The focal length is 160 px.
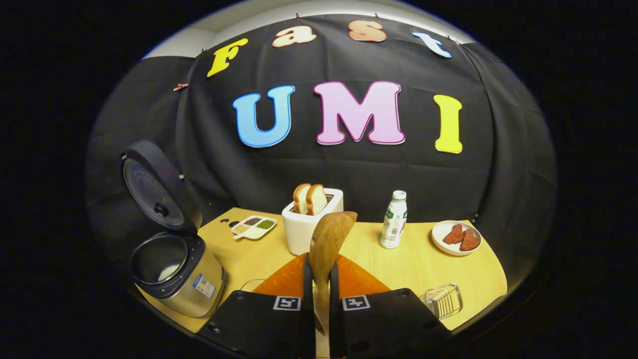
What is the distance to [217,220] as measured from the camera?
63.6 centimetres

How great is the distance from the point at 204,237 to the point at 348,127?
2.582ft

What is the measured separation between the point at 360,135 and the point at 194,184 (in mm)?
910

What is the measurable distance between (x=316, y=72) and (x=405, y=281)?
36.09 inches

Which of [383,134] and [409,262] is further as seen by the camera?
[383,134]

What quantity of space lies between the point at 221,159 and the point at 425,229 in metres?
0.978

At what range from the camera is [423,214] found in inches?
25.66

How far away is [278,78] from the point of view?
0.563 m

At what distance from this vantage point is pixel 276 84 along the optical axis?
575mm

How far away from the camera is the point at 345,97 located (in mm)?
570

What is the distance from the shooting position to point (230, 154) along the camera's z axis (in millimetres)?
682

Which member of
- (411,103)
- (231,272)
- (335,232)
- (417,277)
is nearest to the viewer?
(335,232)

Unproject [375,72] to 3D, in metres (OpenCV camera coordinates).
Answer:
(0.246, -0.557, 0.508)

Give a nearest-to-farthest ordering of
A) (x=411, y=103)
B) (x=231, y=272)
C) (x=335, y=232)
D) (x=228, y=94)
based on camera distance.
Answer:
(x=335, y=232) → (x=231, y=272) → (x=411, y=103) → (x=228, y=94)

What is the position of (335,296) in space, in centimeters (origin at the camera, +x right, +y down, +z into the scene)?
(0.9, 7.3, 6.9)

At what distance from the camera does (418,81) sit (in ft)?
1.564

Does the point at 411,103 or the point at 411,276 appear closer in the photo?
the point at 411,276

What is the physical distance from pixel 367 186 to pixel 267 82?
0.714m

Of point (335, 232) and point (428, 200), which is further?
point (428, 200)

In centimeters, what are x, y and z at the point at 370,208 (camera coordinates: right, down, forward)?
(23.0, 12.7, 69.2)

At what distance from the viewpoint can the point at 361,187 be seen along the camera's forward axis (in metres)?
0.673

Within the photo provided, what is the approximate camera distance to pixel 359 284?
0.265ft

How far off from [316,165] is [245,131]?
382 millimetres
